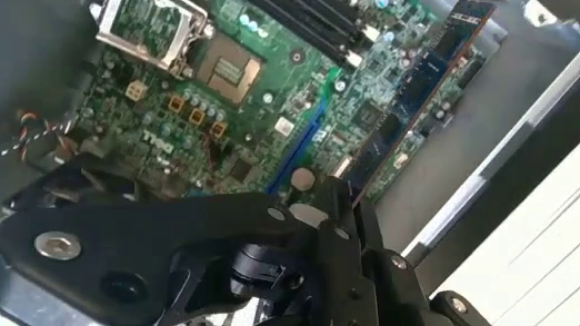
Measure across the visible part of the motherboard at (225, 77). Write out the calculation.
Real span ≈ 29.1 cm
Endpoints: (92, 77), (470, 77)
Span in the image = 470 − 92 = 378 px
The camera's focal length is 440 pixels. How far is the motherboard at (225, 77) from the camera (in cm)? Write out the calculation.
Distance = focal length × real span / span in the image = 440 × 29.1 / 378 = 33.9 cm
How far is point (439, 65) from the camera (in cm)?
13.9
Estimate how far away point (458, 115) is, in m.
0.326
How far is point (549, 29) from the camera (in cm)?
20.6
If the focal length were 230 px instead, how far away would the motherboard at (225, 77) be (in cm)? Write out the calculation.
Distance = focal length × real span / span in the image = 230 × 29.1 / 378 = 17.7 cm
